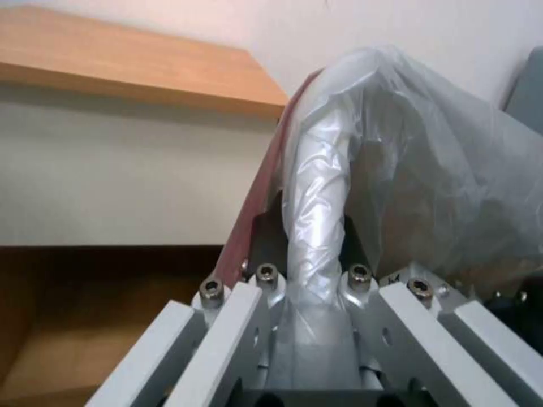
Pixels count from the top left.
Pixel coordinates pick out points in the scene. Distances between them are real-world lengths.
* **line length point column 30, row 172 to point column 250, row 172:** 9 inches.
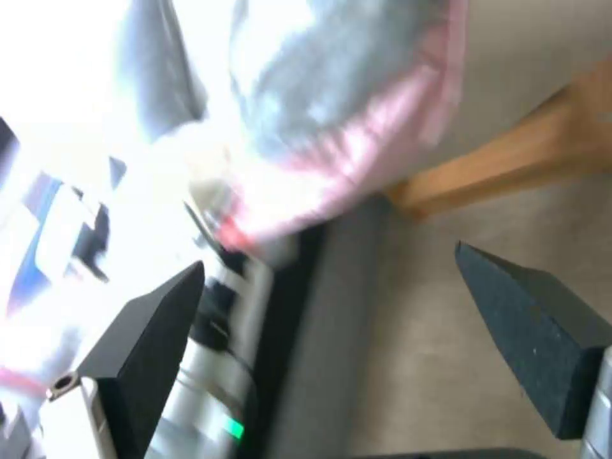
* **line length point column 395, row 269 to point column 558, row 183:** 14 inches.
